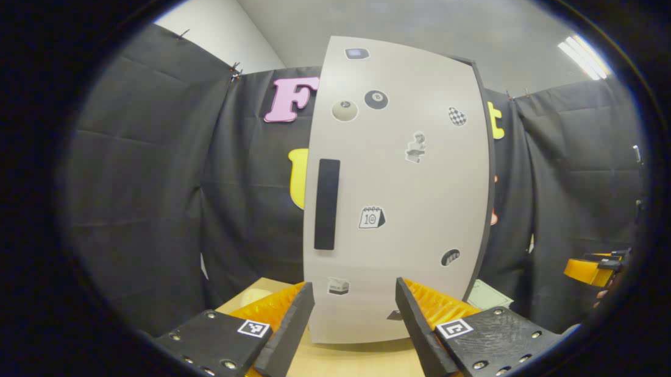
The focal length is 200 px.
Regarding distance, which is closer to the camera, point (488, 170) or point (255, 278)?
point (488, 170)

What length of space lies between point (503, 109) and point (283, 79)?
4.543 ft

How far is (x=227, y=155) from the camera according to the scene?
0.920 m

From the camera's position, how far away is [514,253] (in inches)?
28.34

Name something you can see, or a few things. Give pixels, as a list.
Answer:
- wooden table [356, 372]
- cabinet door [392, 189]
- dark vertical handle [326, 204]

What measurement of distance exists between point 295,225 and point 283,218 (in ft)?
0.233

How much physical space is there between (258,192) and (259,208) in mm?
89

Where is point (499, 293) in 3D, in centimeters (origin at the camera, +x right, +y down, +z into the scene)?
(65.4, 50.1, 46.6)

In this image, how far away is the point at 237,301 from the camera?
0.635 meters

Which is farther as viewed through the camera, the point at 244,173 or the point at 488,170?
the point at 244,173

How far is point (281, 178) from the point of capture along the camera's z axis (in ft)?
2.893

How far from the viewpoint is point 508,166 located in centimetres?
78.9

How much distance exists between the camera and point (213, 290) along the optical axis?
0.868m

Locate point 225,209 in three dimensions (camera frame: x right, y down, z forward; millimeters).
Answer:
(-577, 121, 895)

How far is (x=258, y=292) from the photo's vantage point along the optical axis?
599mm

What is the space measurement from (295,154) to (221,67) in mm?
951

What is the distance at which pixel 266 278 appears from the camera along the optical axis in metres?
0.877
